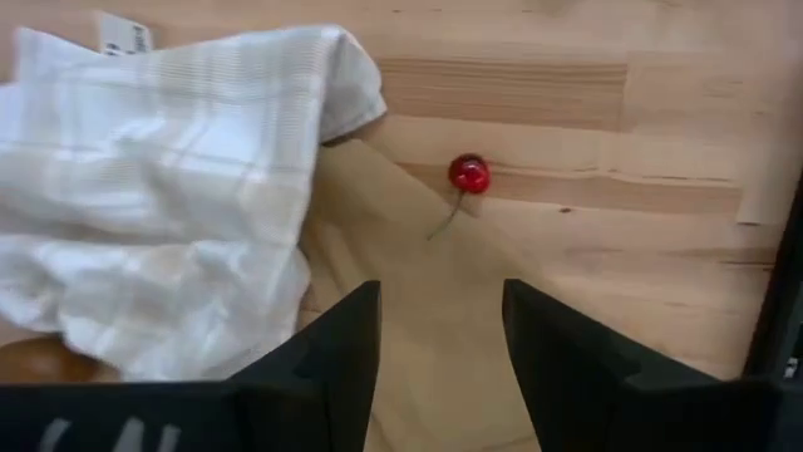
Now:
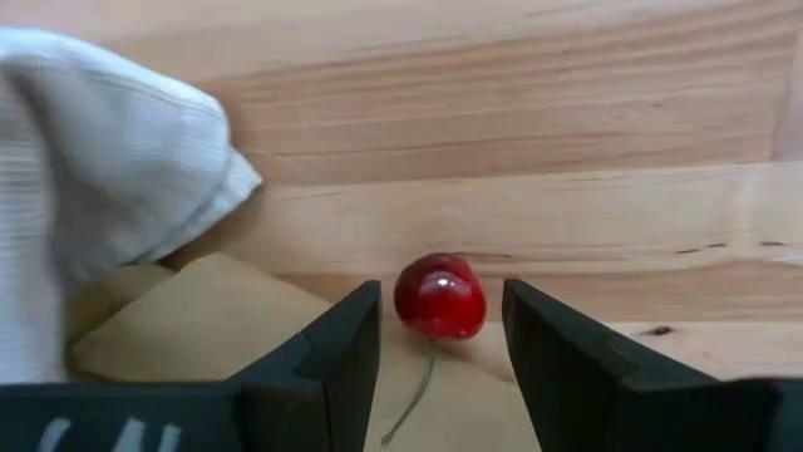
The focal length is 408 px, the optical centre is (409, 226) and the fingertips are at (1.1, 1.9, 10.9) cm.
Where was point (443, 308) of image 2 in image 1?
[471, 177]
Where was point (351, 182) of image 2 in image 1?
[431, 116]
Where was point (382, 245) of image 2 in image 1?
[441, 149]
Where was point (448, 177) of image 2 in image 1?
[477, 120]
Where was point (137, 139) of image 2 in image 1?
[354, 76]
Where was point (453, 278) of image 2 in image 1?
[478, 164]
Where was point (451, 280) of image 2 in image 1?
[476, 166]
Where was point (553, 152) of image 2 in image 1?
[524, 115]
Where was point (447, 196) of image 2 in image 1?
[474, 129]
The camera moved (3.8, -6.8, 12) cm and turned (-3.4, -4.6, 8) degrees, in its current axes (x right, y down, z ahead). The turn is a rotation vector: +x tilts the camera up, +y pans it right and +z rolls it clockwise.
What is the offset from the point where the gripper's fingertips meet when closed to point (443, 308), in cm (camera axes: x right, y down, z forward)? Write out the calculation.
In image 1: (471, 177)
Lens distortion: small
With the camera's turn undone = (471, 177) rotated by (3.4, 4.6, -8) degrees = (496, 141)
Shift in y = 141 - 308 = -167 px
Pixels from centre = 141 - 226 = -85 px
Depth = (focal length * move down - pixels from centre * move ahead) / shift = (408 * (-6.8) - (-85) * 12) / (-167) = (-2774.4 - (-1020)) / (-167) = -1754.4 / (-167) = 10.5 cm
Right of the camera = (x - centre x) * depth / focal length = (443 - 409) * 10.5 / 408 = 0.9 cm
Down from the camera = (y - centre y) * depth / focal length = (308 - 226) * 10.5 / 408 = 2.1 cm
From the fingertips = (right, down, depth) - fingertips = (0.9, 2.1, 10.5) - (1.1, 1.9, 10.9) = (-0.2, 0.2, -0.4) cm
Would the fingertips close on that exact spot? yes
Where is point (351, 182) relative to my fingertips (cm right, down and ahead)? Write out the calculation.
In image 1: (431, 116)
Lens distortion: small
With the camera's turn undone = (431, 116) rotated by (3.4, 4.6, -8) degrees = (447, 85)
Shift in y = 85 - 182 = -97 px
Pixels from centre = 85 - 226 = -141 px
Depth = (focal length * move down - pixels from centre * move ahead) / shift = (408 * (-6.8) - (-141) * 12) / (-97) = (-2774.4 - (-1692)) / (-97) = -1082.4 / (-97) = 11.2 cm
Right of the camera = (x - centre x) * depth / focal length = (351 - 409) * 11.2 / 408 = -1.6 cm
Down from the camera = (y - centre y) * depth / focal length = (182 - 226) * 11.2 / 408 = -1.2 cm
From the fingertips = (right, down, depth) - fingertips = (-1.6, -1.2, 11.2) - (1.1, 1.9, 10.9) = (-2.7, -3.1, 0.3) cm
Would the fingertips close on that exact spot? no
